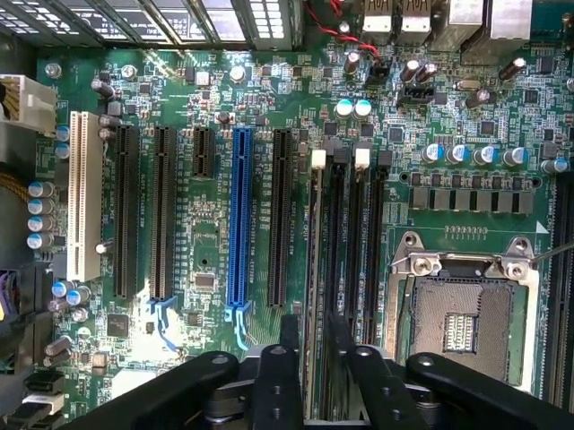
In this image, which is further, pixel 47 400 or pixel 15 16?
pixel 47 400

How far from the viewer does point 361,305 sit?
183mm

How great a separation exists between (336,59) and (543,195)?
0.413ft

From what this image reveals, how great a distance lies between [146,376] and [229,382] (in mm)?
112

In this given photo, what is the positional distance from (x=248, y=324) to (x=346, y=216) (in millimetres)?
77

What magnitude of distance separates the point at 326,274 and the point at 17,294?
0.495 feet

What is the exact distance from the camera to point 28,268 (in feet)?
0.575

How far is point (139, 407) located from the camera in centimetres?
8.0

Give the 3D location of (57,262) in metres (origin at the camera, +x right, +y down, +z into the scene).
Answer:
(-0.123, 0.023, 0.189)

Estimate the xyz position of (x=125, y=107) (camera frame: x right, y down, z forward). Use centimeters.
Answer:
(-8.6, -6.0, 18.8)

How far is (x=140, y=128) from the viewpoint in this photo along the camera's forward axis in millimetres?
188

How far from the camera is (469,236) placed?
180mm

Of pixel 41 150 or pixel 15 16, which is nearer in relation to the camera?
pixel 15 16

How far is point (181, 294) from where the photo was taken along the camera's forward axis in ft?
0.623

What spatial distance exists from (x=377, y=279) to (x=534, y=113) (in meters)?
0.115

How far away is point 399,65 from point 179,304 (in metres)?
0.170

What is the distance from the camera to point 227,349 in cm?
18.9

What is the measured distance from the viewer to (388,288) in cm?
18.2

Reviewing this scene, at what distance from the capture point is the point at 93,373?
0.193m

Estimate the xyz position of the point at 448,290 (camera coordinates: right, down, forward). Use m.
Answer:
(0.083, 0.037, 0.180)
